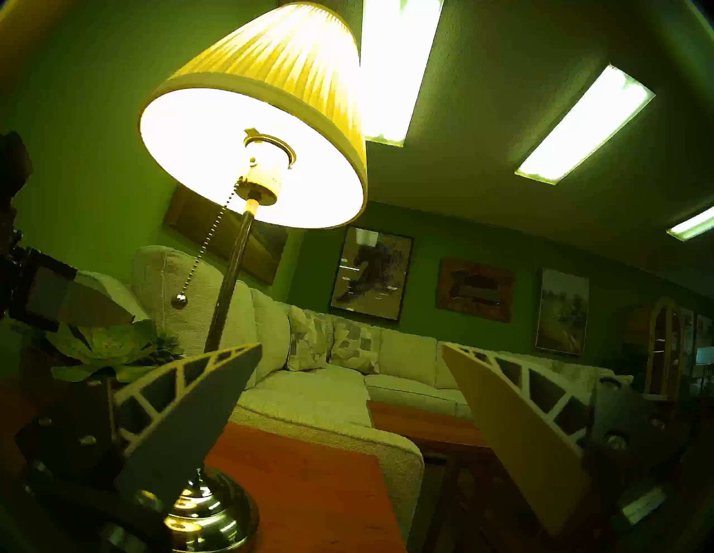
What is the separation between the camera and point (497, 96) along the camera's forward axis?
1.628 meters

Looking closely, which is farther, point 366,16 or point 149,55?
point 366,16

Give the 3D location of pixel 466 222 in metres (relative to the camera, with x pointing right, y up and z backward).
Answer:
(1.338, 0.617, -3.117)

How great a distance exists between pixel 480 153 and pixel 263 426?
8.015ft

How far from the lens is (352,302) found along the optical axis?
2875 millimetres

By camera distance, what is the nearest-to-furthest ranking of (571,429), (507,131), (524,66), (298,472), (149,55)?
(571,429), (298,472), (149,55), (524,66), (507,131)

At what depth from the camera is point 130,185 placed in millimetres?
761

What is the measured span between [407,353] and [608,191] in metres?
2.428

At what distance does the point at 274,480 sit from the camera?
328 millimetres

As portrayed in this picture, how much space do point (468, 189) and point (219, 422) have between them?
2925 millimetres

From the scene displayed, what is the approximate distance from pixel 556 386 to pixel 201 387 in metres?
0.099

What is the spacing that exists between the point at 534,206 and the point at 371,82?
206.9 cm

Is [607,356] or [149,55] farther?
[607,356]

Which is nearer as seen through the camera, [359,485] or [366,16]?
[359,485]

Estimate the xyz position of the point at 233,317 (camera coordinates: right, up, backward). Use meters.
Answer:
(-0.422, -0.153, -0.942)

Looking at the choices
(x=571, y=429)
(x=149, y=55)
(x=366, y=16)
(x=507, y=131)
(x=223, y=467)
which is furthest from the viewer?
(x=507, y=131)

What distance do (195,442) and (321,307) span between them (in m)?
2.838

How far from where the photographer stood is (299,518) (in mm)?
260

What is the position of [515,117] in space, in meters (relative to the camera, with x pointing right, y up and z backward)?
(1.168, 1.121, -1.739)

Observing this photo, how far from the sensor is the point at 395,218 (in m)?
3.099

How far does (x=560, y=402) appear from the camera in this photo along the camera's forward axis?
0.064 metres

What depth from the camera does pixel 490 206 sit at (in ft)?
9.104

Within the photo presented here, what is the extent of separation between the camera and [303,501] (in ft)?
0.969
